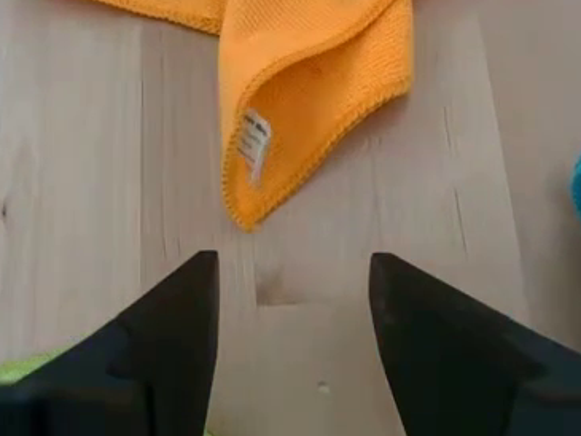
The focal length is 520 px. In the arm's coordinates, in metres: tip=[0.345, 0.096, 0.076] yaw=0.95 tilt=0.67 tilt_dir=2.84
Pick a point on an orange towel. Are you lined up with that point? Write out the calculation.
Orange towel: at (274, 46)
Where the gripper would land if it went straight down: (345, 301)
Offset right in the picture: about -0.019 m
Offset up in the picture: about 0.092 m
Picture right, in the arm's axes = (cos(yaw), sin(yaw)) = (cos(0.95), sin(0.95)) = (0.582, 0.813)
Picture up, in the arm's axes = (-sin(yaw), cos(yaw)) = (-0.813, 0.582)
Move = offset right * picture right + offset up * picture up = -0.019 * (0.582, 0.813) + 0.092 * (-0.813, 0.582) = (-0.086, 0.038) m
Goal = tip + move = (0.345, 0.096) + (-0.086, 0.038) = (0.259, 0.134) m
Length of the move = sqrt((-0.086)^2 + 0.038^2) = 0.094 m
Lined up (within 0.02 m)? 0.094 >= 0.02, so no
